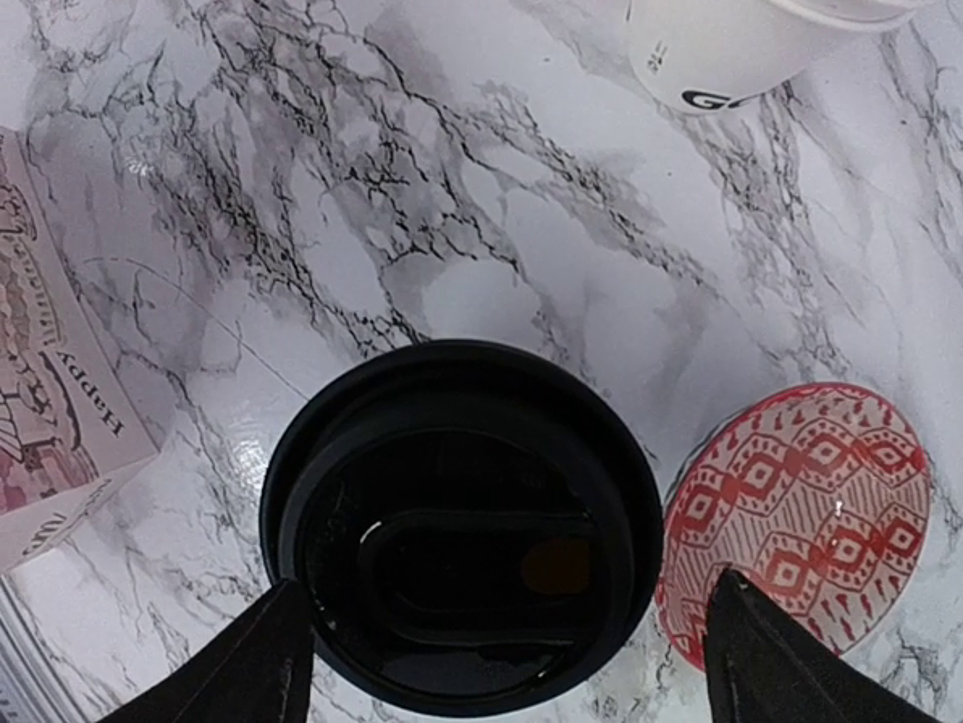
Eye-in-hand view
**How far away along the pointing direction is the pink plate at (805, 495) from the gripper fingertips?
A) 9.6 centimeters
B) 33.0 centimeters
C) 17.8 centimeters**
A

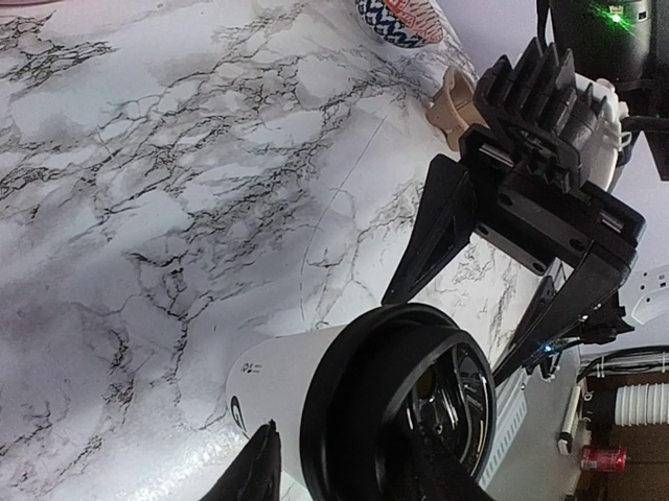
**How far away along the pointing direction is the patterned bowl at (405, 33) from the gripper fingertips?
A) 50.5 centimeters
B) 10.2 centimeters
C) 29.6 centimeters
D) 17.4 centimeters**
C

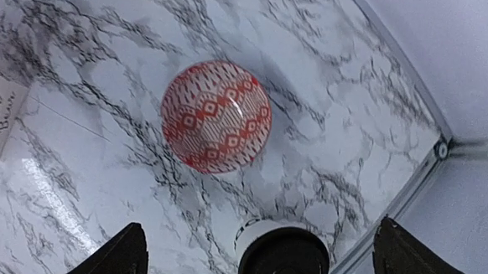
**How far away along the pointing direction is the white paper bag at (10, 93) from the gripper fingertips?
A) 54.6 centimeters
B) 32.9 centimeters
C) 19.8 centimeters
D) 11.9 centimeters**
C

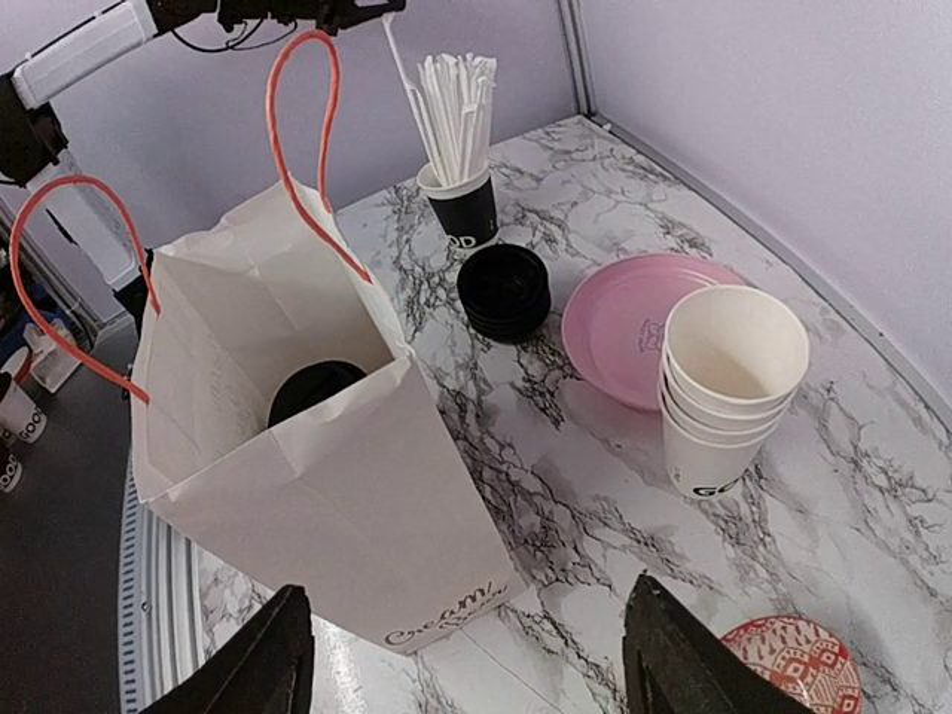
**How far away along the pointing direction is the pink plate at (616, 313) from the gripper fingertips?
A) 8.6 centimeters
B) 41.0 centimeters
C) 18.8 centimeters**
B

